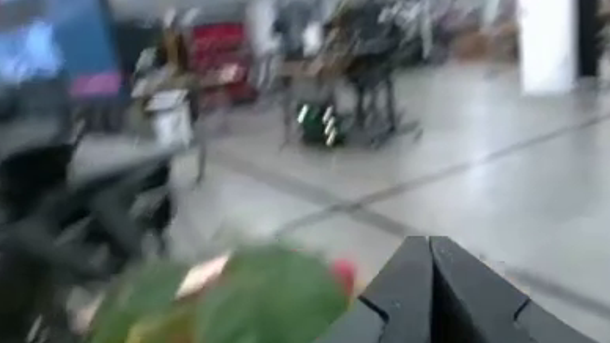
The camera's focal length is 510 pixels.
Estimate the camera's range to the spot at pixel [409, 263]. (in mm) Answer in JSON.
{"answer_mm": 88}

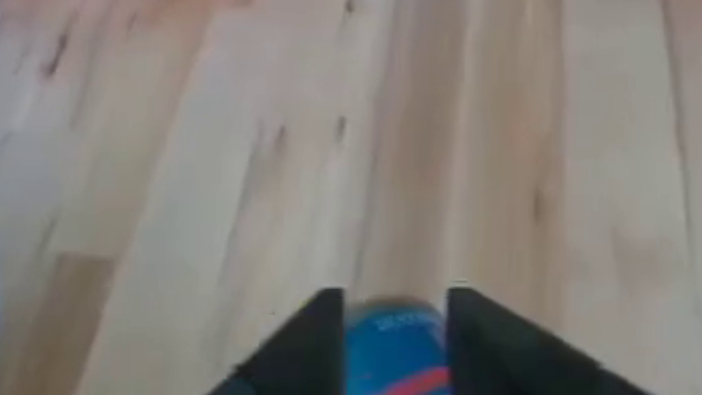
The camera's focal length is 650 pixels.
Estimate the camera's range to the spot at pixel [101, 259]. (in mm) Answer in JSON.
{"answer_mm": 271}

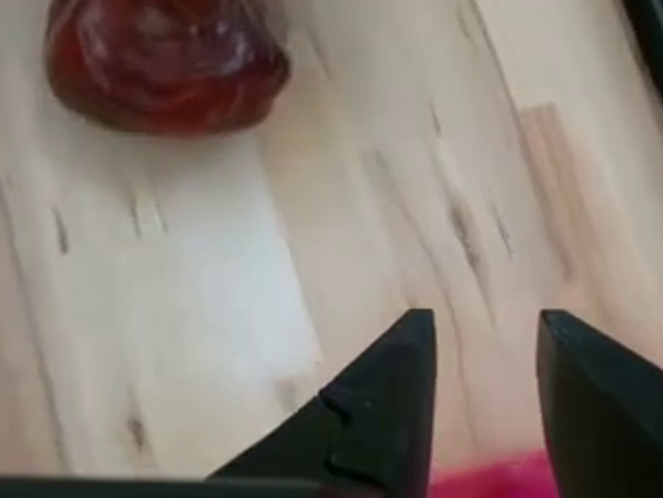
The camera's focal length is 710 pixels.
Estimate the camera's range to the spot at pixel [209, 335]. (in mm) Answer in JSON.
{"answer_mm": 284}

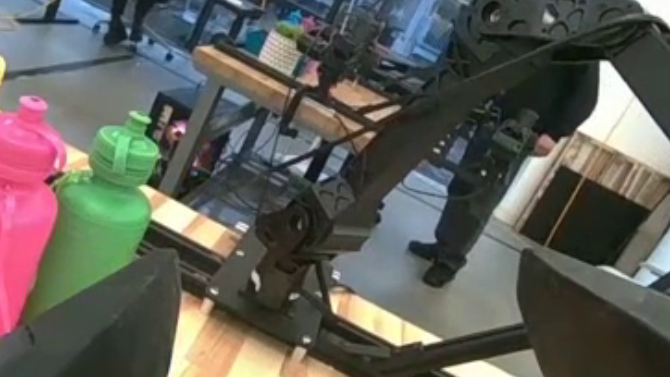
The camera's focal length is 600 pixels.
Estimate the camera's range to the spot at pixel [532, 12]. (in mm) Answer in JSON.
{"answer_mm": 456}

